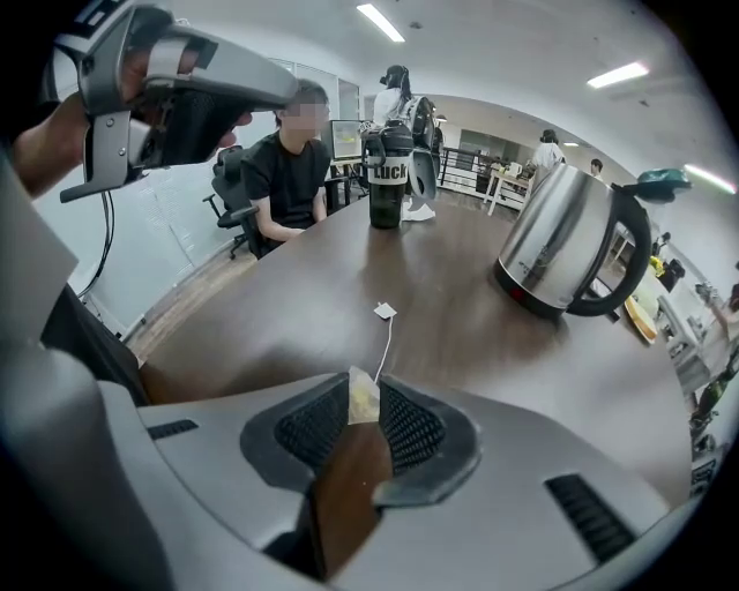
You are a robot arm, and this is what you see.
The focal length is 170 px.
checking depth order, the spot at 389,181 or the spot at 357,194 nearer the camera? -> The spot at 389,181
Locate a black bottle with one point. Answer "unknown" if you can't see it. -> 387,179
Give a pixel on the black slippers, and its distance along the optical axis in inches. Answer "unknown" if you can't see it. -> unknown
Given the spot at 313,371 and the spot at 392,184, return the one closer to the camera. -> The spot at 313,371
